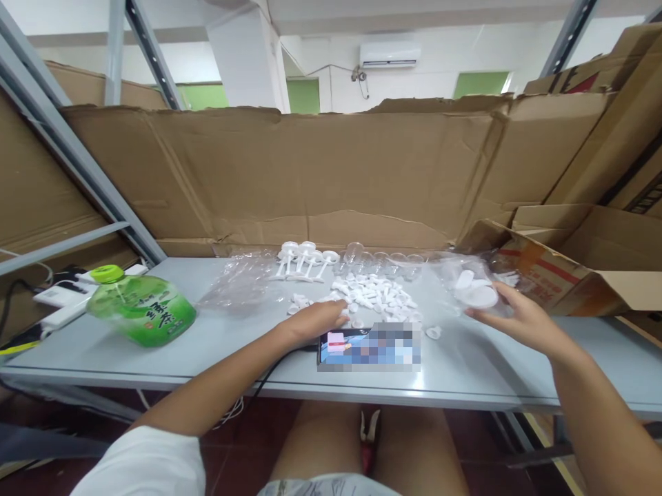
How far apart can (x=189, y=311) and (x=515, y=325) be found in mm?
529

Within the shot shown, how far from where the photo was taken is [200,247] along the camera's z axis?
672 mm

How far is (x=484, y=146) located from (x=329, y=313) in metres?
0.514

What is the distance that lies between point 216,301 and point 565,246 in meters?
0.820

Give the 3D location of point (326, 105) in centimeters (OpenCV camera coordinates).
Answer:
(-4.8, -247.8, 285.1)

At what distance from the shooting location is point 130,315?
1.083 feet

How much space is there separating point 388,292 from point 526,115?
19.65 inches

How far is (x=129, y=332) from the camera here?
345 millimetres

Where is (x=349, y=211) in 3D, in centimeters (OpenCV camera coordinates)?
(4.9, -12.5, 56.5)

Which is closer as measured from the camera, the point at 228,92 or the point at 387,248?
the point at 387,248

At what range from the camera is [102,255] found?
63.5 cm

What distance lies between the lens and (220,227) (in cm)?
62.9

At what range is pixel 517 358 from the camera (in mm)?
349

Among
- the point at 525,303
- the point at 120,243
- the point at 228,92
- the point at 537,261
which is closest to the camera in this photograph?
the point at 525,303

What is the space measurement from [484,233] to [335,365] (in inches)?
20.32

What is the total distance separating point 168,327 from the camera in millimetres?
391

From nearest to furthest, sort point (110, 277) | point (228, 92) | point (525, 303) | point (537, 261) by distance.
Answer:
point (525, 303) → point (110, 277) → point (537, 261) → point (228, 92)

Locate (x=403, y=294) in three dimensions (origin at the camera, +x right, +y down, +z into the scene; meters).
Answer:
(0.160, 0.136, 0.475)

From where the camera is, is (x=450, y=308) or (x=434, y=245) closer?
(x=450, y=308)

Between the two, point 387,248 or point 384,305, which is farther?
point 387,248

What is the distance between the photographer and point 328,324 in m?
0.364

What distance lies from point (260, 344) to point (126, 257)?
65.1 centimetres

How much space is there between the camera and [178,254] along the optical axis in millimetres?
703
